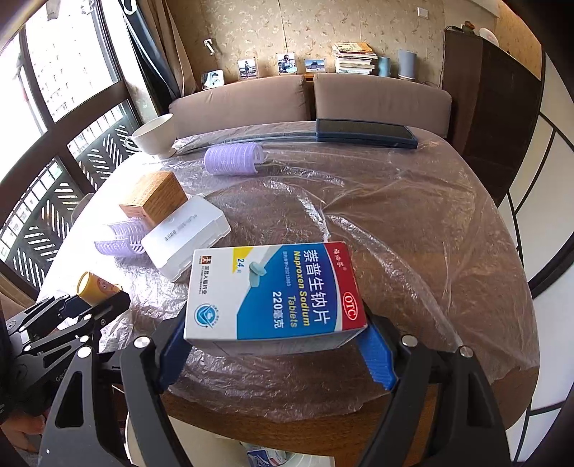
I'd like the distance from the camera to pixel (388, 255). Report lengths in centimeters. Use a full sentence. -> Pixel (388, 255) has a depth from the camera of 16.8 cm.
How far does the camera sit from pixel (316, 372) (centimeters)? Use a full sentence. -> In this image, the depth of pixel (316, 372) is roughly 12.6 cm.
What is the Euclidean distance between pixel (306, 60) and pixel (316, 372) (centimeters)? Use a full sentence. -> In the real scene, pixel (306, 60) and pixel (316, 372) are separated by 160.3 cm, point to point.
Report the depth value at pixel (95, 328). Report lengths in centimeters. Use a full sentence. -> From the lens, pixel (95, 328) is about 10.5 cm away.
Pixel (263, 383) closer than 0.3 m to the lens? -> Yes.
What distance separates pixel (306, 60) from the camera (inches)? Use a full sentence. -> Measured from the camera, pixel (306, 60) is 42.6 in away.
